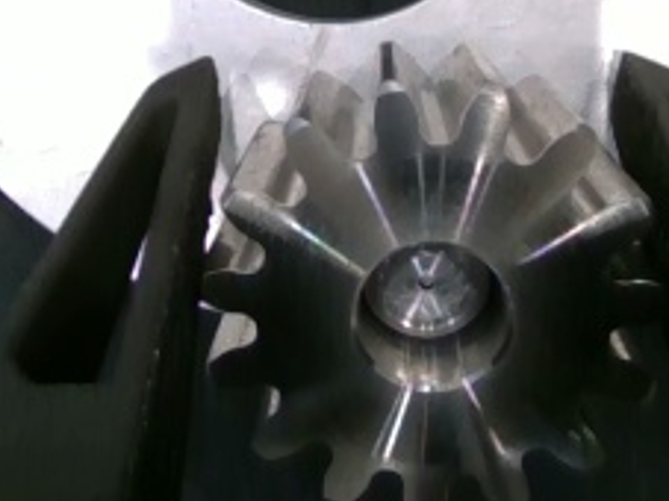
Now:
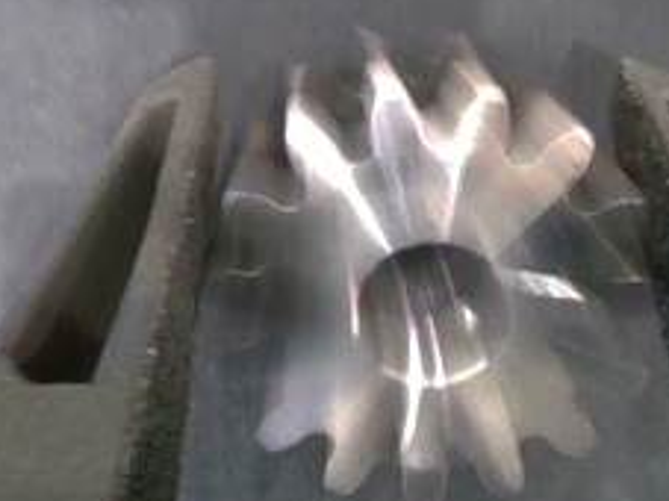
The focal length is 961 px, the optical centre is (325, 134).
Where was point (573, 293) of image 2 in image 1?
moved
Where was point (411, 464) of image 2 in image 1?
moved
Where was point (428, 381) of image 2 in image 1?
moved
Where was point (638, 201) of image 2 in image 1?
on the gripper
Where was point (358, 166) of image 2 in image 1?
moved
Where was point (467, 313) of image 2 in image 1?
moved
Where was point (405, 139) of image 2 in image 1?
moved
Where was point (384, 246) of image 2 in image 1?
moved
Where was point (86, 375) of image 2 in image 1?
on the gripper
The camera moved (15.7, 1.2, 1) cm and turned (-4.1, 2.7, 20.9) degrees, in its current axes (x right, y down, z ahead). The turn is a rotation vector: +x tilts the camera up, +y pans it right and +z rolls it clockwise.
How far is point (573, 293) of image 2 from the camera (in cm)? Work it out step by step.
Same point in image 1: it moved, so can't triangulate
Depth by eye ≈ 10.6 cm
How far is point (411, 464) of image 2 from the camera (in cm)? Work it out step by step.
Same point in image 1: it moved, so can't triangulate
Depth by eye ≈ 10.9 cm
